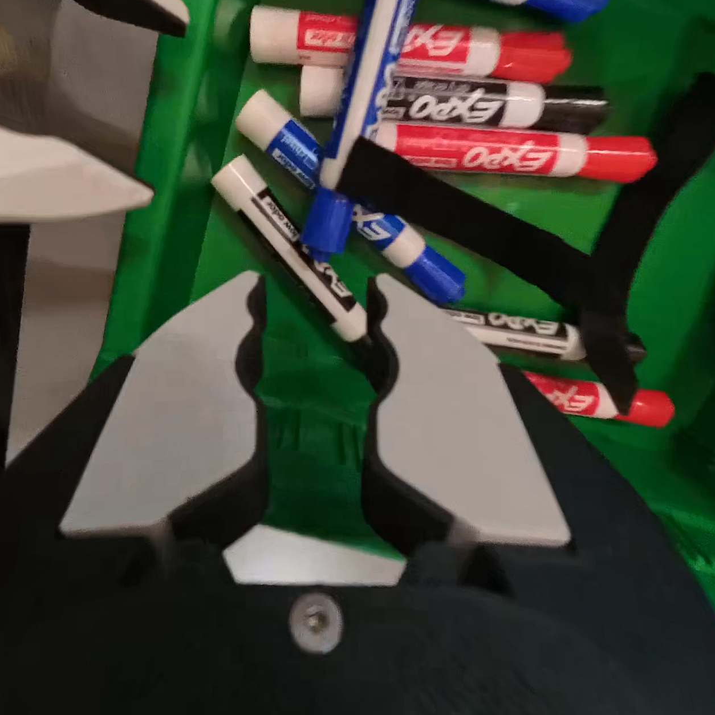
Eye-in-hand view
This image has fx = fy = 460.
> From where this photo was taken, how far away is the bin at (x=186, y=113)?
13.9 cm
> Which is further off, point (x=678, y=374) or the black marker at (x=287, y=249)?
Point (x=678, y=374)
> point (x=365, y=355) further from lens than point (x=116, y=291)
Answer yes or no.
Yes
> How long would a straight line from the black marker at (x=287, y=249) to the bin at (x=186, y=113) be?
6.6 cm
